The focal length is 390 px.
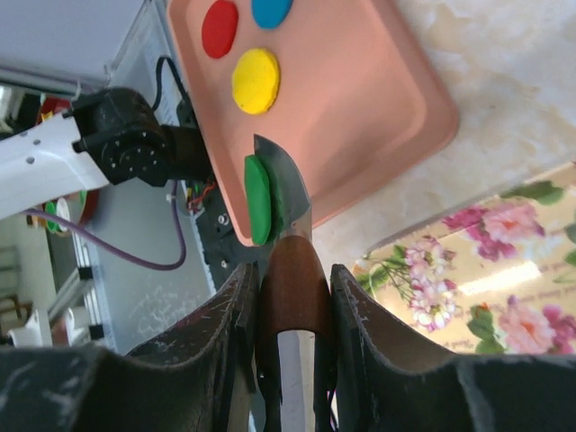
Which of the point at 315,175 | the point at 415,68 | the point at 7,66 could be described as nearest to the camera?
the point at 415,68

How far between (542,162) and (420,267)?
108 mm

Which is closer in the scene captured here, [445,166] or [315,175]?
[445,166]

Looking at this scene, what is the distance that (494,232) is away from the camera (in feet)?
0.820

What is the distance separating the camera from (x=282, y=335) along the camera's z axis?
107 millimetres

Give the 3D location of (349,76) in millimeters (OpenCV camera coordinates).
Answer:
(51, -116, 320)

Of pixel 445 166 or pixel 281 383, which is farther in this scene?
pixel 445 166

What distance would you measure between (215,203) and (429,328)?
11.30 inches

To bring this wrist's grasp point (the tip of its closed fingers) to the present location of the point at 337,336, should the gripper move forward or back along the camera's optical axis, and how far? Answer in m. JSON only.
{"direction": "back", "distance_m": 0.040}

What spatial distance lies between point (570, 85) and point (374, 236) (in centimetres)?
16.8

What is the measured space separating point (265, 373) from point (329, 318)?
0.081 ft

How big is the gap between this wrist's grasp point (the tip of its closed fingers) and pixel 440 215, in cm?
17.3

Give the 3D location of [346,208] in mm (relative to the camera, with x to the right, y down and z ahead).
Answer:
(51, -7, 336)

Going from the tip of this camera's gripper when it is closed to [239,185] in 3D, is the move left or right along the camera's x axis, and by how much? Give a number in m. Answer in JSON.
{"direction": "left", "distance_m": 0.054}

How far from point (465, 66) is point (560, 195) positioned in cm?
10.9

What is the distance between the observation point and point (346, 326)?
0.292ft

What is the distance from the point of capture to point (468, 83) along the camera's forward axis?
264 mm

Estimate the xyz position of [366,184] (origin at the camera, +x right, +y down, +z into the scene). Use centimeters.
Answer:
(6.2, -2.4, 30.2)

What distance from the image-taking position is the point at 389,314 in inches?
3.70

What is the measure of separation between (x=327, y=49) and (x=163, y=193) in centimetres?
33.9

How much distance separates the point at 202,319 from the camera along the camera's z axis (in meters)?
0.092

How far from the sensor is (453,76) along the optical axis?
0.890ft

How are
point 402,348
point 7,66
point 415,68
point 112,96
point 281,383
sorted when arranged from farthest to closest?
1. point 7,66
2. point 112,96
3. point 415,68
4. point 281,383
5. point 402,348

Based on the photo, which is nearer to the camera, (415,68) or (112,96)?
(415,68)

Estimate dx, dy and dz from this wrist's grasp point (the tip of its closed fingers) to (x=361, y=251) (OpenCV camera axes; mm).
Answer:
(60, 9, 184)

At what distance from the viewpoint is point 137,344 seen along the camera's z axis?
65.2cm

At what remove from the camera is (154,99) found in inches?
23.23
